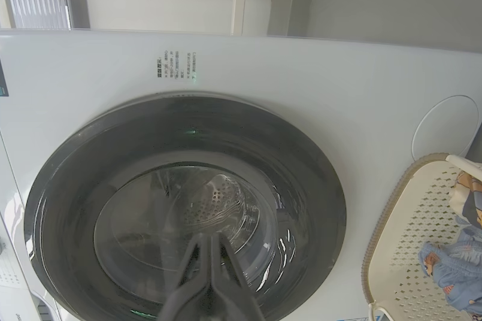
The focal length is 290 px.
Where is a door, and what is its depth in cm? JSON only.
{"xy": [71, 206], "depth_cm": 38.8}
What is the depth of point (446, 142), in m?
0.42
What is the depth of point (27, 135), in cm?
36.4
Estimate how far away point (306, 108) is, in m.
0.37
